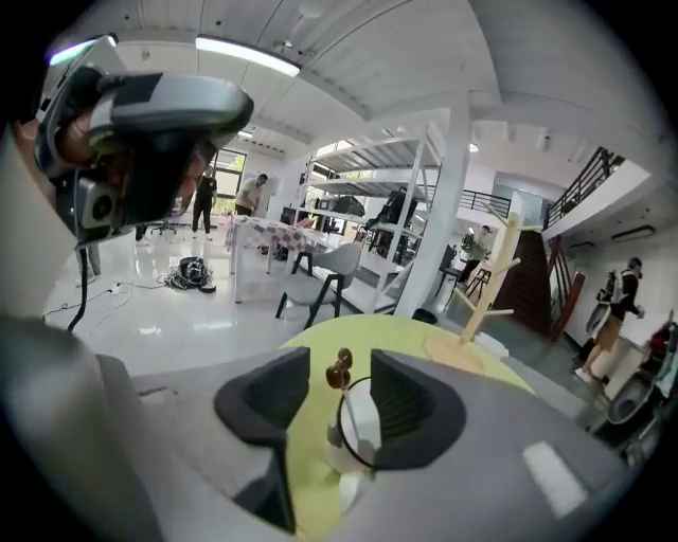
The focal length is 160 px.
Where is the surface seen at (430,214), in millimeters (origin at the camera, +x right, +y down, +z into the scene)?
(889, -546, 1408)

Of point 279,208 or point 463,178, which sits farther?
point 279,208

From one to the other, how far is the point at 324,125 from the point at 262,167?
2733 mm

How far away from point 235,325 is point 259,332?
0.688ft

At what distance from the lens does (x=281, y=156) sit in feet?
14.165

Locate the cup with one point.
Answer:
[360, 433]

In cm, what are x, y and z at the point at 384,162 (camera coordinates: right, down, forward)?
(54.9, -135.4, 175.8)

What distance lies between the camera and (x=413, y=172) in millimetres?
1086

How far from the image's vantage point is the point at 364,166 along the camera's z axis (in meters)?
2.062

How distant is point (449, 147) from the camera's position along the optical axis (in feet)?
3.835

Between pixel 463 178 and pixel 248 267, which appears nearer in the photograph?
pixel 463 178

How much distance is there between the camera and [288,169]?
468.6 cm

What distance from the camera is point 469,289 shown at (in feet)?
9.758

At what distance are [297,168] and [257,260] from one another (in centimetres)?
404.9

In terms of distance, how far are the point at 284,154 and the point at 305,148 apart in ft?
4.243

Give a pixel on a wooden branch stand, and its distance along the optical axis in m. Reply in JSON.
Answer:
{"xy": [488, 289], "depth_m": 0.254}

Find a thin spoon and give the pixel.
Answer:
(339, 373)

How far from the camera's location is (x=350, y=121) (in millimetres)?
2098

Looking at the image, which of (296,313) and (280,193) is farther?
(280,193)

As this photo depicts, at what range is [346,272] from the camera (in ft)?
3.529
